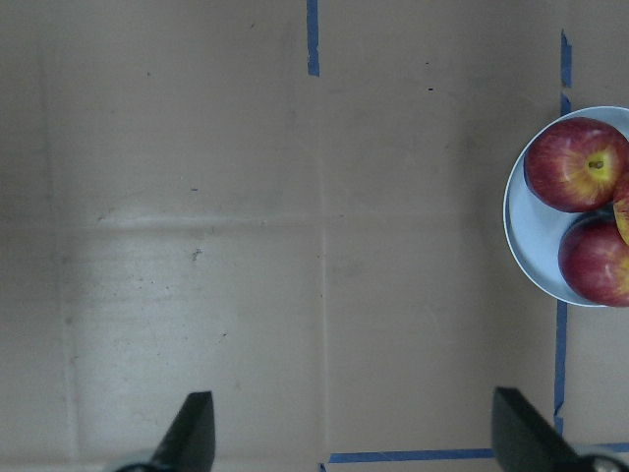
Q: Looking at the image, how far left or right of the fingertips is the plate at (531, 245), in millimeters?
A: Roughly 184 mm to the right for the plate at (531, 245).
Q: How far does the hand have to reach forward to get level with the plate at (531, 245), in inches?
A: 10.5 in.
